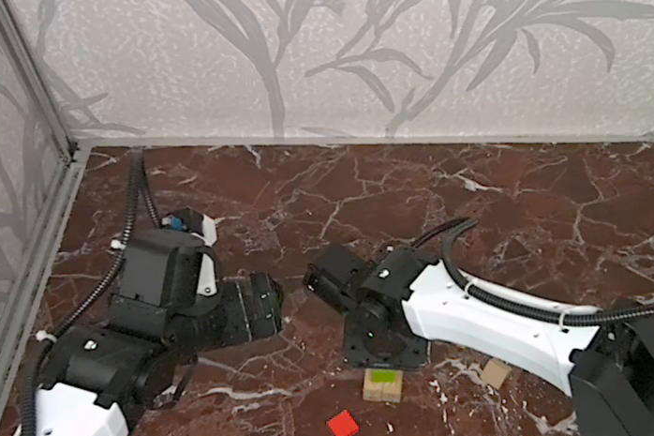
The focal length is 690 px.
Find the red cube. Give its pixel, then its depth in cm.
(343, 424), 89.8 cm
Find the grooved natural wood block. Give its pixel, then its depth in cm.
(378, 384), 91.3 cm
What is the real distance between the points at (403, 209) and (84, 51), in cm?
58.2
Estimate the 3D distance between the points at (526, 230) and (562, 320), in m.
0.577
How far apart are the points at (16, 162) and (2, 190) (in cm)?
6.5
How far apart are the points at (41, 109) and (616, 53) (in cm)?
97.0
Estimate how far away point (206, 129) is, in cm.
126.4
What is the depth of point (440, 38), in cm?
112.4
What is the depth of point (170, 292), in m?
0.594
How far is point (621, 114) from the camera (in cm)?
125.8
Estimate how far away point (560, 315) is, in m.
0.556
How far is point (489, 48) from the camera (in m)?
1.141
